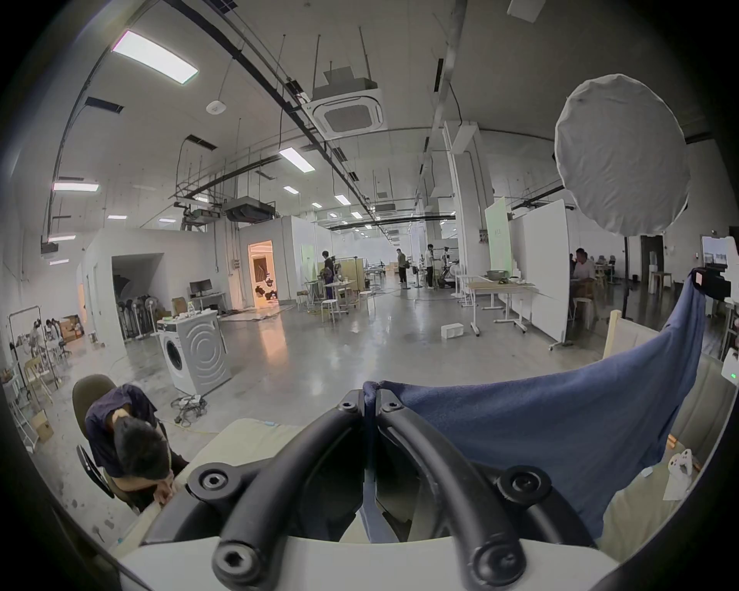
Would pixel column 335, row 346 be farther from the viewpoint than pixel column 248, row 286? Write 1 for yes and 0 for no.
0
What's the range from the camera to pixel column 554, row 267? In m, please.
Around 2.1 m
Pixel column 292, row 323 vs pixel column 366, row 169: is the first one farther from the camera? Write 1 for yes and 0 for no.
0
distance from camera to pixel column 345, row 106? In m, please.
Around 2.1 m
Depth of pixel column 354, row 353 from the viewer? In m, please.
Around 3.0 m
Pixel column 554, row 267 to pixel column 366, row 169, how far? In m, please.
Around 6.7 m
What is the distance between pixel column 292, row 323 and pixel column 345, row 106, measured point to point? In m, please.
Around 4.4 m
